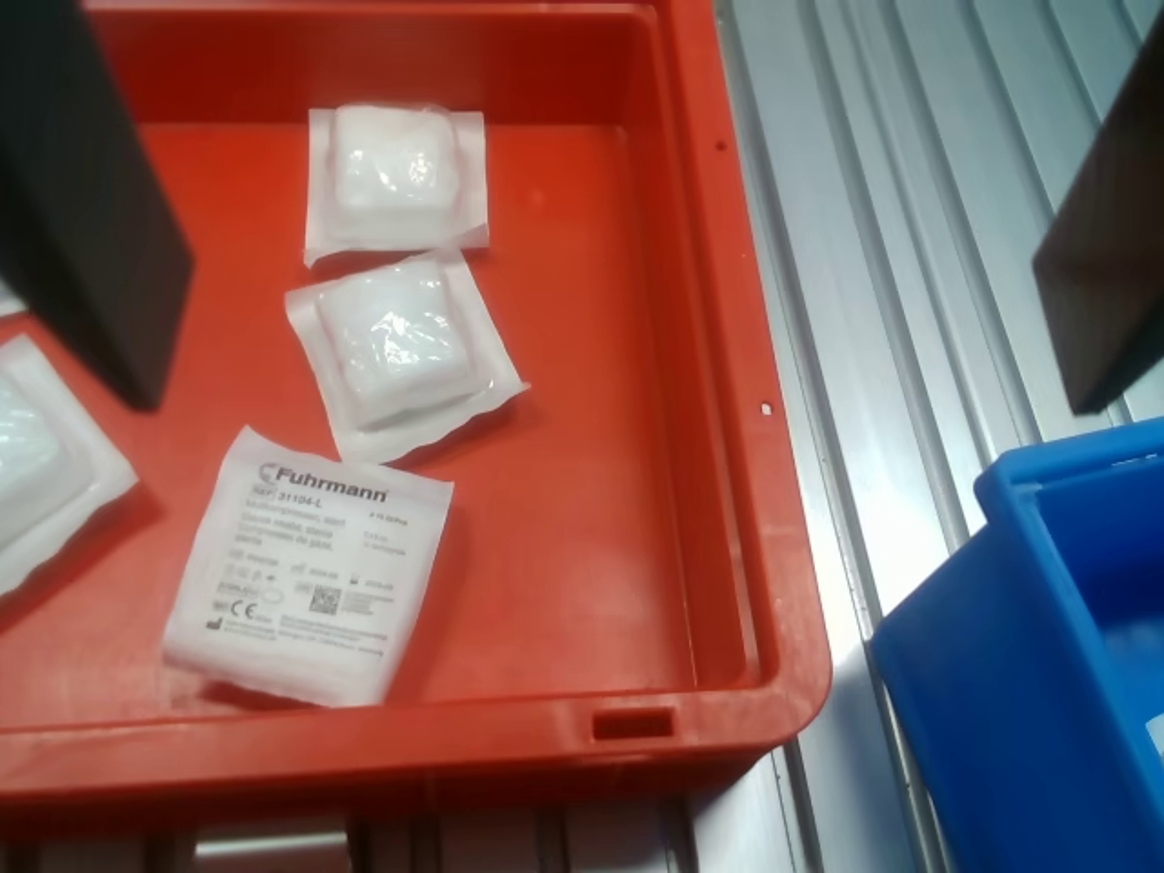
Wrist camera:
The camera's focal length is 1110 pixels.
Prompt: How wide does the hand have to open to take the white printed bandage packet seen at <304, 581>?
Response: I'd estimate 7.2 centimetres.

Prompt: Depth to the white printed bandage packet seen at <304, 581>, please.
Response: Roughly 34.8 centimetres.

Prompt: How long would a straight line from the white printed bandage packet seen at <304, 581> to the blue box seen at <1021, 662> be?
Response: About 21.0 centimetres apart.

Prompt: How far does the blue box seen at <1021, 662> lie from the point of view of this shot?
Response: I'd say 29.9 centimetres.

